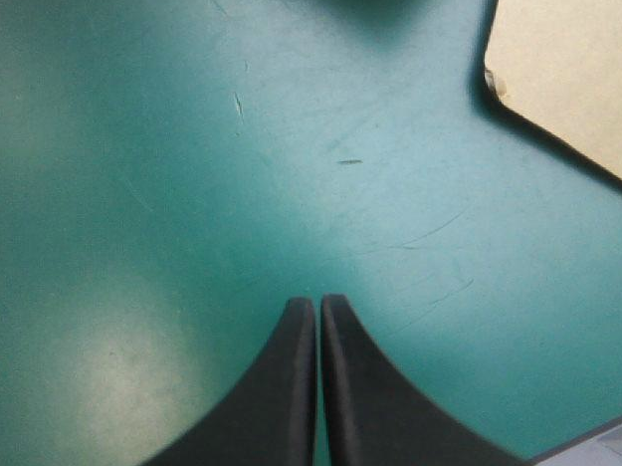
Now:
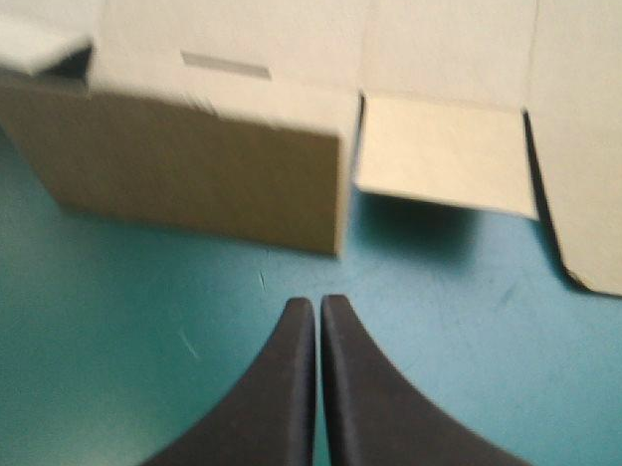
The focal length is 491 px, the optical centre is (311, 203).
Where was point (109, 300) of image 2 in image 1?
[22, 145]
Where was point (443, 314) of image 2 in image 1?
[505, 162]
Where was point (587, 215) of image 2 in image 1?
out of view
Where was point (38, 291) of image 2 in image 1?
out of view
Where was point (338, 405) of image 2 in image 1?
on the gripper
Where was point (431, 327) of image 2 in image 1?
[486, 181]
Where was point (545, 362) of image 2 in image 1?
out of view
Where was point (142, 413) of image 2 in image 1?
[81, 297]
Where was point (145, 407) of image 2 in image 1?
[85, 289]
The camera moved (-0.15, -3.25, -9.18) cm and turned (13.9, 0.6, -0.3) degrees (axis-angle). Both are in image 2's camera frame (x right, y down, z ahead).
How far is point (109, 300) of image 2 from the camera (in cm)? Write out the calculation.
In image 1: (22, 145)
Lens distortion: small
Corrected for the turn = (22, 145) rotated by (-13.9, -0.6, 0.3) degrees = (15, 263)
Parallax in x = 15 − 109 = -94 px
Pixels from centre = 15 − 311 = -296 px
Depth = (focal length × move right − pixels from centre × move ahead) ÷ parallax = (491 × (-0.15) − (-296) × (-9.18)) ÷ (-94) = (-73.65 − 2717.28) ÷ (-94) = -2790.93 ÷ (-94) = 29.7 cm
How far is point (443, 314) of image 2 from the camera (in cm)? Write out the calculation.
In image 1: (505, 162)
Lens distortion: small
Corrected for the turn = (505, 162) rotated by (-13.9, -0.6, 0.3) degrees = (501, 283)
Parallax in x = 501 − 443 = 58 px
Pixels from centre = 501 − 311 = 190 px
Depth = (focal length × move right − pixels from centre × move ahead) ÷ parallax = (491 × (-0.15) − 190 × (-9.18)) ÷ 58 = (-73.65 − (-1744.2)) ÷ 58 = 1670.55 ÷ 58 = 28.8 cm
